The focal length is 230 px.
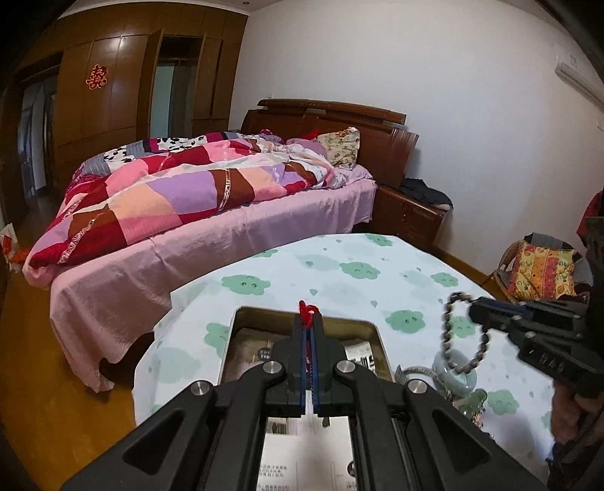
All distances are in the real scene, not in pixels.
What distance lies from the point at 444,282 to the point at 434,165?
1595 millimetres

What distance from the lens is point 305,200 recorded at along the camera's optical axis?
1101mm

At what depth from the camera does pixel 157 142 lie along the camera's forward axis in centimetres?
144.8

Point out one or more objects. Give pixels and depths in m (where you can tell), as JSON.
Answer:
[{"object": "red cord", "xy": [307, 311]}, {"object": "open tin box", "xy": [241, 321], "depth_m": 0.228}, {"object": "pale jade bangle", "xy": [453, 368]}, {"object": "bed", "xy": [228, 215], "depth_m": 0.818}, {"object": "cloud-patterned tabletop", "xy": [339, 264], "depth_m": 0.381}]

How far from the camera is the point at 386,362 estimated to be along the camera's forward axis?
0.192m

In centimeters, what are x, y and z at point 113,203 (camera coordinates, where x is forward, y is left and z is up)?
(56.2, 63.4, 19.1)

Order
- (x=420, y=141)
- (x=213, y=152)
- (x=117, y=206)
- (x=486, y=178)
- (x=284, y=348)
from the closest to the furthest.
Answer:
(x=284, y=348) < (x=117, y=206) < (x=213, y=152) < (x=486, y=178) < (x=420, y=141)

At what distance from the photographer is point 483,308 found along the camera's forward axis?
0.142m

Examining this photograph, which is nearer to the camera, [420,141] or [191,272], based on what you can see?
[191,272]

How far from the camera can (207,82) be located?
7.376ft

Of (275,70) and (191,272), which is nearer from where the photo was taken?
(191,272)

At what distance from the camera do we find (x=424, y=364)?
23.9 centimetres

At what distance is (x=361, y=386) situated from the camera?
67 mm

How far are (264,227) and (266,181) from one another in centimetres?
24.6

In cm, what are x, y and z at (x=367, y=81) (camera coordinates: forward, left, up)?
(157.2, -56.4, 160.1)

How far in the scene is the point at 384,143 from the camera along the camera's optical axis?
5.035 ft

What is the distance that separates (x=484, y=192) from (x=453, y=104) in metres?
0.732

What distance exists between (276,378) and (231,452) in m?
0.034
